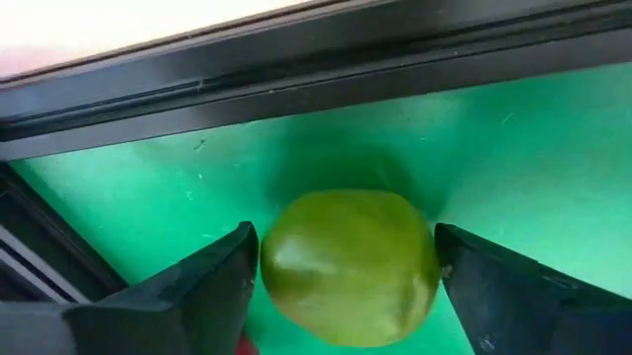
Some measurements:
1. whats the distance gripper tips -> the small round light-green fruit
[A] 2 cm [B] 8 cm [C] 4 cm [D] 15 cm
[A] 2 cm
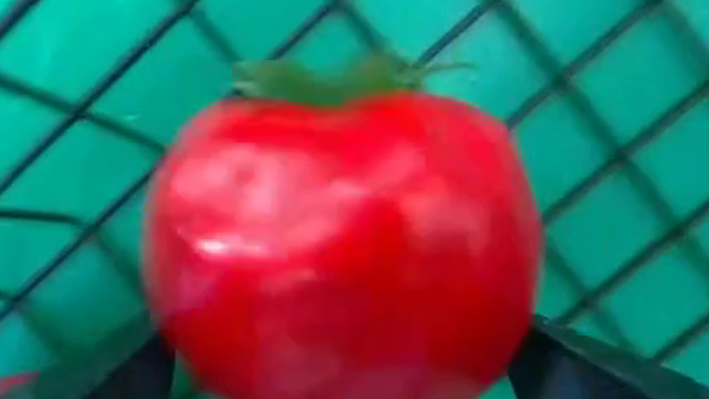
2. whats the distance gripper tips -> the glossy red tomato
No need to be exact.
4 cm
